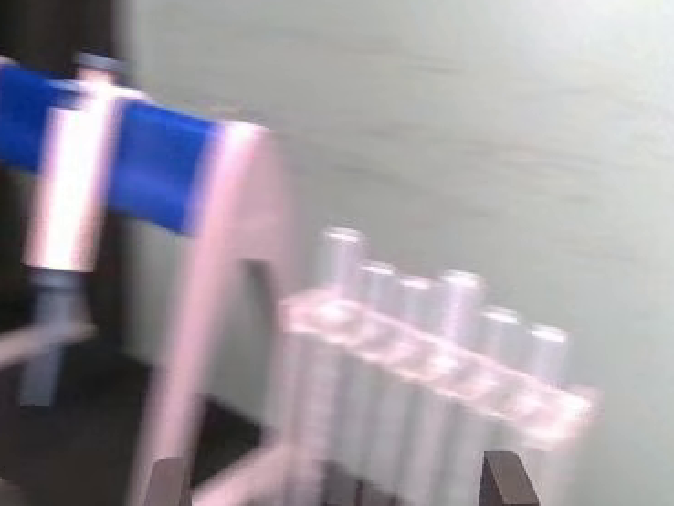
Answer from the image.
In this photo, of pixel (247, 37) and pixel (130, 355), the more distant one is pixel (247, 37).
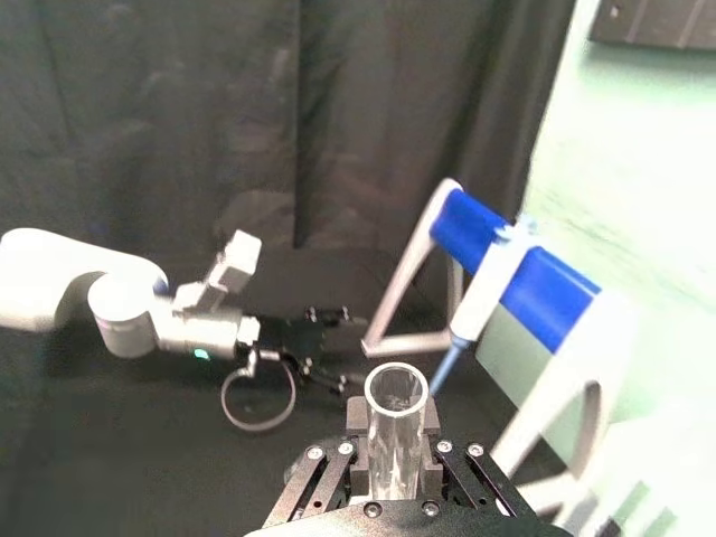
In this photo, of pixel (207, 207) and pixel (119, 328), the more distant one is pixel (207, 207).
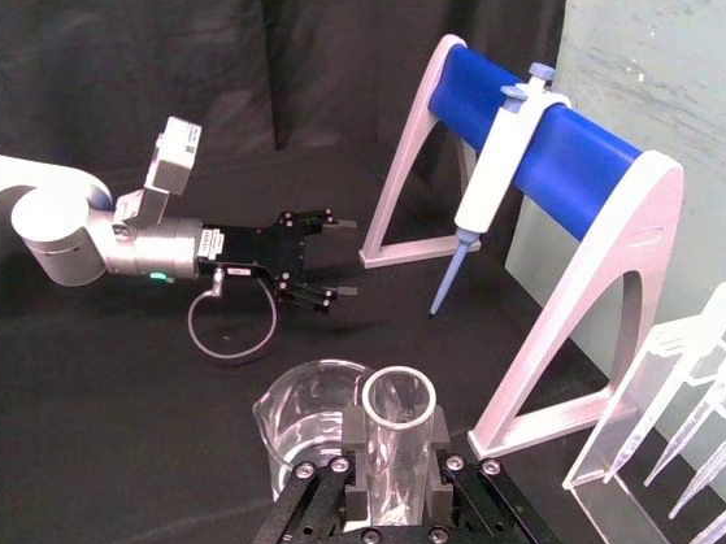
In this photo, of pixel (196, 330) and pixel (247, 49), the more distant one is pixel (247, 49).
